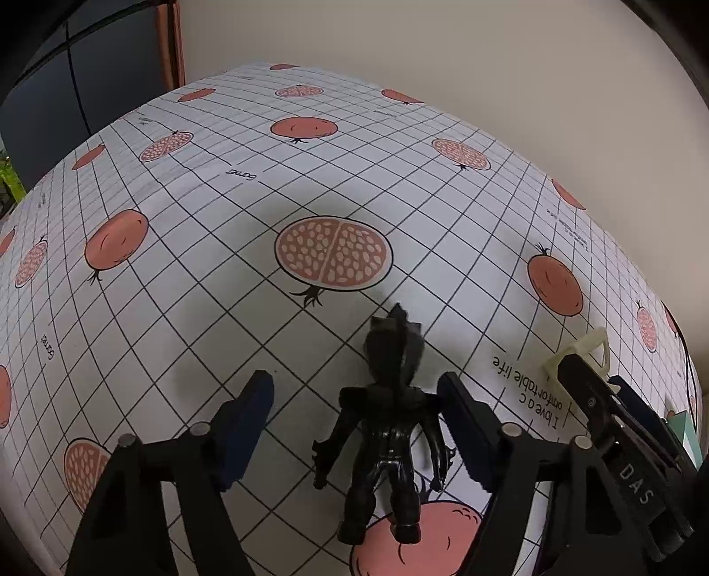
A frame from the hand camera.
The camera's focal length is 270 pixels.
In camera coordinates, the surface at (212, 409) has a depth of 11.4 cm.
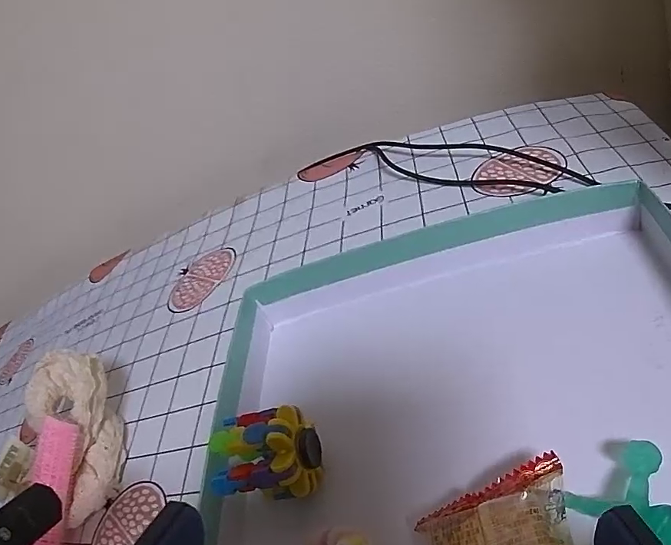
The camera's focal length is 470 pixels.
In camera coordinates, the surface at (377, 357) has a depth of 23.2 cm.
